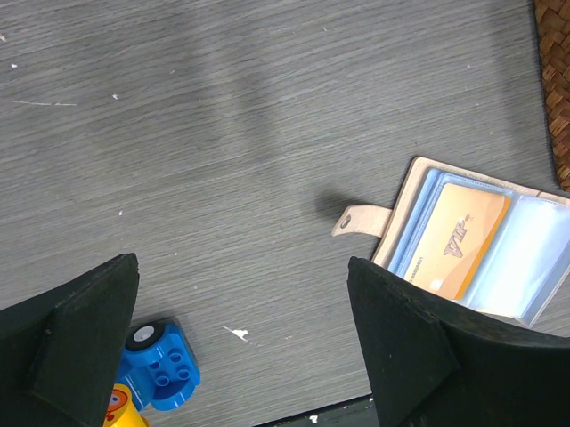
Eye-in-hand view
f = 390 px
[request] does the yellow-tan card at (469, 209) fall within 4.2 in of gripper tips
[reply] no
[request] To center the gripper on the beige card holder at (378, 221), go left or right?
[reply] right
[request] Range to the beige card holder, in inches? Number only.
[reply] 10.7
